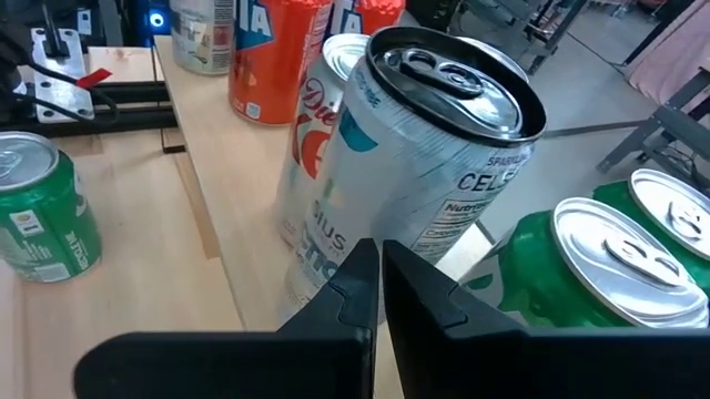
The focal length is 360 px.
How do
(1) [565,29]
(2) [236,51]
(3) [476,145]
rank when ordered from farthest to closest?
(1) [565,29] → (2) [236,51] → (3) [476,145]

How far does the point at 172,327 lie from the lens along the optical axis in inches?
12.33

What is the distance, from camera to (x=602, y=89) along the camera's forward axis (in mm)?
3387

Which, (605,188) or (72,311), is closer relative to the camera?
(605,188)

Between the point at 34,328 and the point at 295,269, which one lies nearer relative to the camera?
the point at 295,269

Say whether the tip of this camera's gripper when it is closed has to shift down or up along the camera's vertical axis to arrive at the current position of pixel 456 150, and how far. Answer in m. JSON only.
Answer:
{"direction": "up", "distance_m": 0.029}

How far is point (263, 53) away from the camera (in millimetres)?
246

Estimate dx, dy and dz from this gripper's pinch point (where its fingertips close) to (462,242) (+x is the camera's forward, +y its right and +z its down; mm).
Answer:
(169, 73, 18)

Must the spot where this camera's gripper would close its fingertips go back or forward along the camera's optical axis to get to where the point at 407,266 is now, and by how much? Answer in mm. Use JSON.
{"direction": "back", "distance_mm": 24}

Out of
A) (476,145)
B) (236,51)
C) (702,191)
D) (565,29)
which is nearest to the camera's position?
(476,145)

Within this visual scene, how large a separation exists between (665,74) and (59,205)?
4615 mm

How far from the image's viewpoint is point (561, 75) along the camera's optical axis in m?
3.300

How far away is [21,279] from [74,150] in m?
0.158

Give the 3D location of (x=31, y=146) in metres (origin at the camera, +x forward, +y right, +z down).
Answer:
(0.250, -0.225, -0.034)

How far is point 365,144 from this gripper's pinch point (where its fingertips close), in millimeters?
35

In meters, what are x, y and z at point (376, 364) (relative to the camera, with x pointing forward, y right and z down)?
(0.198, 0.013, 0.093)

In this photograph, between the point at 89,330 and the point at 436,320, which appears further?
the point at 89,330

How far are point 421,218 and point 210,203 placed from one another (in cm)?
17.5

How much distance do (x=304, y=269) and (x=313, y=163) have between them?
0.054 meters

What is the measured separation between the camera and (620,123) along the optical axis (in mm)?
2988

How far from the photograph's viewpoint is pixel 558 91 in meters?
3.060

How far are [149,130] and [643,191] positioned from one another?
48.8 cm

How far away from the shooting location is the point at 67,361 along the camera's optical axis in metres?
0.276

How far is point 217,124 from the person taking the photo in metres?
0.284

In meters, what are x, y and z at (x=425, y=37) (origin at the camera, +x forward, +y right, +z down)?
(0.110, 0.022, -0.048)

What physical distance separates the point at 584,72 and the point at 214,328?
4.223m

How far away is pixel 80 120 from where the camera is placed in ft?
1.314
